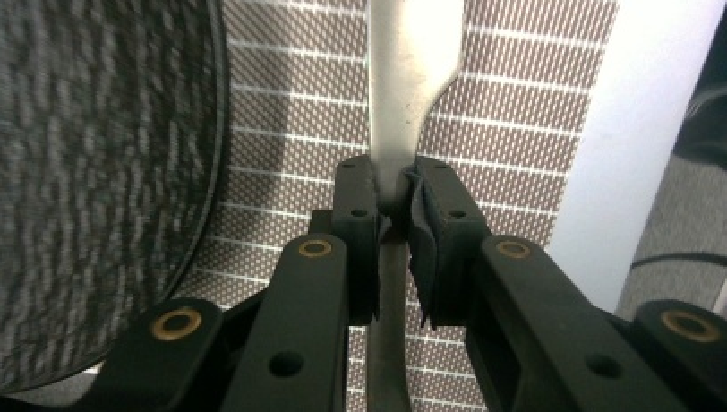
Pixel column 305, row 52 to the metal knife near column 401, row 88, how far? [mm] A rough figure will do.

Around 38 millimeters

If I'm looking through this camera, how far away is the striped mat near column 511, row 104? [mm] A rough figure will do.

Around 121 millimeters

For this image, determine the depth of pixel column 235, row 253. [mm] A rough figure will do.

Around 136 millimeters

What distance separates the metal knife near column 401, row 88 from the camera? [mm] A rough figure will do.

Around 96 millimeters

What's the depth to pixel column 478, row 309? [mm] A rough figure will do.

Around 79 millimeters

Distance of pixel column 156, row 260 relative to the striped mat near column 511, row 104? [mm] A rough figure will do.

Around 121 millimeters

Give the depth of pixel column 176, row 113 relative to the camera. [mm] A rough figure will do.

Around 108 millimeters

